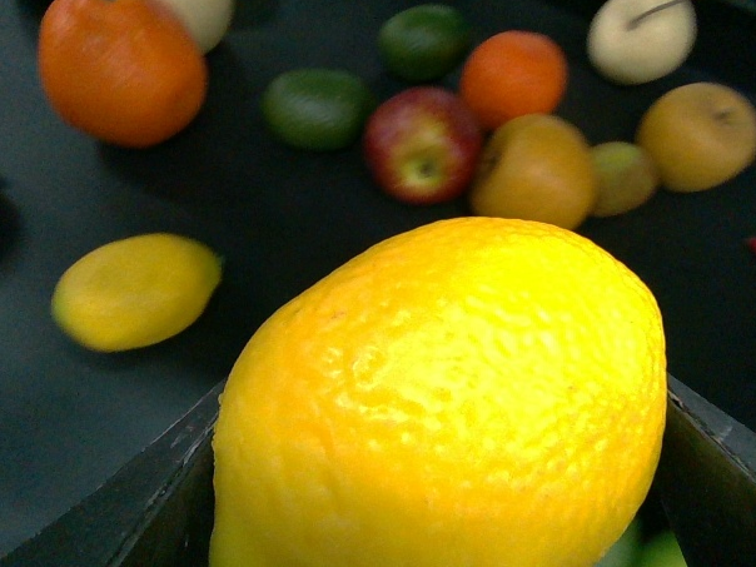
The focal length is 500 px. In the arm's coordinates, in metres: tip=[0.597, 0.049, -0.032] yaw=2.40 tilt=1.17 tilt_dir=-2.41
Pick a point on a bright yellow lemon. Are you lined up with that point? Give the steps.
Bright yellow lemon: pixel (451, 393)
Spot straight below the gripper: (439, 384)
Gap right in the image ≈ -0.010 m (as if seen from straight overhead; perspective puts the point's pixel right of the landing spot)
Gap up in the image ≈ -0.017 m
Image right, in the arm's axes = (cos(yaw), sin(yaw)) = (cos(2.40), sin(2.40)) = (-0.737, 0.675)
Image up, in the arm's axes = (-sin(yaw), cos(yaw)) = (-0.675, -0.737)
Move = gap right · image right + gap up · image up = -0.010 · (-0.737, 0.675) + (-0.017) · (-0.675, -0.737) = (0.019, 0.006) m
New position = tip + move = (0.597, 0.049) + (0.019, 0.006) = (0.616, 0.055) m
Distance to move = √(0.019² + 0.006²) = 0.01992 m
Lined up (within 0.02 m)? 0.01992 < 0.02, so yes
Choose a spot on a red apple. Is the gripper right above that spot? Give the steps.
Red apple: pixel (424, 145)
Spot straight below the gripper: (439, 384)
Gap right in the image ≈ 0.031 m (as if seen from straight overhead; perspective puts the point's pixel left of the landing spot)
Gap up in the image ≈ 0.213 m
Image right, in the arm's axes = (cos(yaw), sin(yaw)) = (cos(2.40), sin(2.40)) = (-0.737, 0.675)
Image up, in the arm's axes = (-sin(yaw), cos(yaw)) = (-0.675, -0.737)
Move = gap right · image right + gap up · image up = 0.031 · (-0.737, 0.675) + 0.213 · (-0.675, -0.737) = (-0.167, -0.136) m
New position = tip + move = (0.597, 0.049) + (-0.167, -0.136) = (0.430, -0.087) m
Distance to move = √((-0.167)² + (-0.136)²) = 0.215 m
Lined up (within 0.02 m)? 0.215 ≥ 0.02, so no
